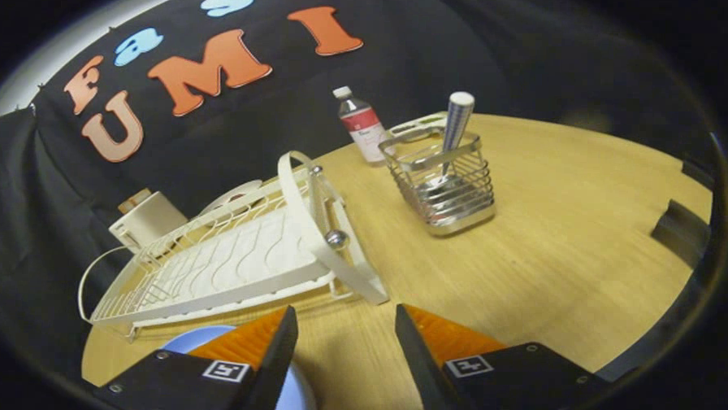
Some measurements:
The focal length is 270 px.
How far does the camera sit from point (137,196)? Tell me briefly.
Answer: About 0.558 m from the camera.
Find the cream box. Give the pixel, then the depth in m.
Answer: (147,219), 0.525 m
Length of the straight line joining point (356,115) and point (444,385)? Tell me briefly.
Answer: It's about 0.448 m.
